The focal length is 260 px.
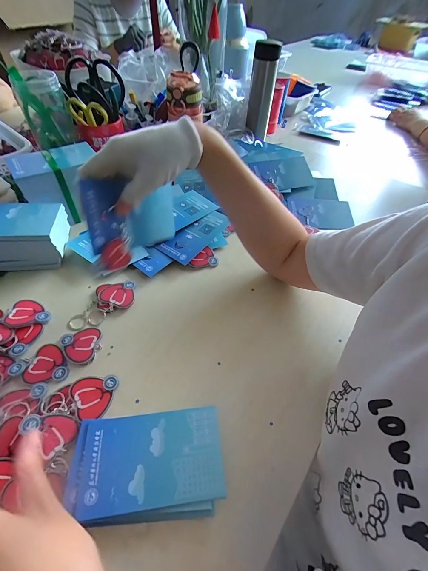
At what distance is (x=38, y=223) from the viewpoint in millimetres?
392

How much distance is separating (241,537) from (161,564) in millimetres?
74

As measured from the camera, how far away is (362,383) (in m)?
0.250

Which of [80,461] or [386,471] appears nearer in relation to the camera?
[386,471]

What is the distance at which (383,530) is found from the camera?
0.663 feet

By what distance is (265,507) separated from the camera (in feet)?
0.834

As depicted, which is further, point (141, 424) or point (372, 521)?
point (141, 424)

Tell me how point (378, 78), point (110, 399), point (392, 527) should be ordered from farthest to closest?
1. point (378, 78)
2. point (110, 399)
3. point (392, 527)

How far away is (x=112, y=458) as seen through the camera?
0.258 metres

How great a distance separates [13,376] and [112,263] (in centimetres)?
18.1

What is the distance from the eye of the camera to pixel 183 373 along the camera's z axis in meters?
0.337

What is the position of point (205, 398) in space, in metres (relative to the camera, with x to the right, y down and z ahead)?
(-0.010, 0.136, 0.314)

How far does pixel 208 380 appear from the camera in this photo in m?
0.331

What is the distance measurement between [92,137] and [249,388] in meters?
0.555

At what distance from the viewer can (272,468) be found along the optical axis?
0.897 ft

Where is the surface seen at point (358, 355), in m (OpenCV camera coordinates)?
(0.148, 0.072, 0.267)

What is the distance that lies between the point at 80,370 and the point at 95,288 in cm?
13.1

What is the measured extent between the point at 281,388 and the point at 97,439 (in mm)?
216

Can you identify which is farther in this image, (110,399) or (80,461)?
(110,399)

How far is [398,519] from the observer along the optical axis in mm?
196

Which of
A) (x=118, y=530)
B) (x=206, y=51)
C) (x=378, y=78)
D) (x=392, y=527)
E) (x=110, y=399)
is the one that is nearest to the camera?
(x=392, y=527)

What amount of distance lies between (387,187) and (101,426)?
0.896m

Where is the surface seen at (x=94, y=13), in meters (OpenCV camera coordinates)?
(-0.561, -1.273, 1.222)
